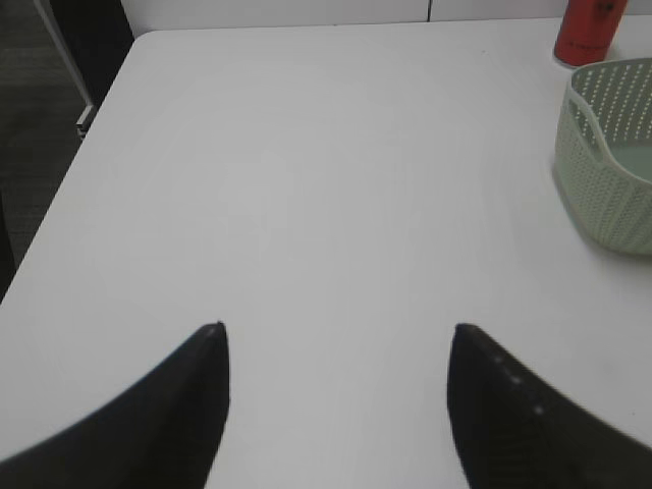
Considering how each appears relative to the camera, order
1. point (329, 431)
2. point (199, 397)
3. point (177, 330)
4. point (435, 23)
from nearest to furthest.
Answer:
1. point (199, 397)
2. point (329, 431)
3. point (177, 330)
4. point (435, 23)

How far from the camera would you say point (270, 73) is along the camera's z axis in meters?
0.573

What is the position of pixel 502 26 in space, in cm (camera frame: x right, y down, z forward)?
(21.8, -24.8, 62.5)

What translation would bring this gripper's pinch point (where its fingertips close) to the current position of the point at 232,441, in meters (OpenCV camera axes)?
(-0.062, 0.100, 0.199)

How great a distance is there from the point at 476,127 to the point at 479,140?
1.9 cm

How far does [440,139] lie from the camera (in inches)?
19.59

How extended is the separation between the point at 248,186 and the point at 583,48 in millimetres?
407

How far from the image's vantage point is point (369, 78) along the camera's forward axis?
1.849 feet

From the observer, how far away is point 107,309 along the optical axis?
1.249 feet

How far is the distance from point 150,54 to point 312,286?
386mm

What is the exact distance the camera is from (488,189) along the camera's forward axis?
1.484 feet

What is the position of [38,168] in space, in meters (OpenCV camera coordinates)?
(-0.928, -0.191, 1.631)

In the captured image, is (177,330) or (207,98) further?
(207,98)

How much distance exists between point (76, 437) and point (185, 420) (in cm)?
2.1

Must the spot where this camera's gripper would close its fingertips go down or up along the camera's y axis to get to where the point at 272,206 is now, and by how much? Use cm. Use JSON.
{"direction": "up", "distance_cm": 5.4}

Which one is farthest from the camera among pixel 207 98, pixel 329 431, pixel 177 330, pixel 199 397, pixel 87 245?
pixel 207 98

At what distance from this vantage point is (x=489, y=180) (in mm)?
459

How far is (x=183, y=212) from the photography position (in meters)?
0.441

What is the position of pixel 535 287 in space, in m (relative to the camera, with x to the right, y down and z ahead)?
(0.161, 0.046, 0.387)

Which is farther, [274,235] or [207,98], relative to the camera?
[207,98]

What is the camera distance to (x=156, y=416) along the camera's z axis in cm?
7.8

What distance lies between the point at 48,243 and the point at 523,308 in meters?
0.384

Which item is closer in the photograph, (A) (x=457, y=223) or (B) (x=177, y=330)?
(B) (x=177, y=330)

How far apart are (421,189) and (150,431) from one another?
1.314ft

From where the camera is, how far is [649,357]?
13.79 inches

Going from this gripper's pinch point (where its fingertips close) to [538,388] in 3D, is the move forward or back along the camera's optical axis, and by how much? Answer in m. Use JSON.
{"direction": "back", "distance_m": 0.032}

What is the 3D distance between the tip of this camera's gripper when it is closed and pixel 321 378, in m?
0.234
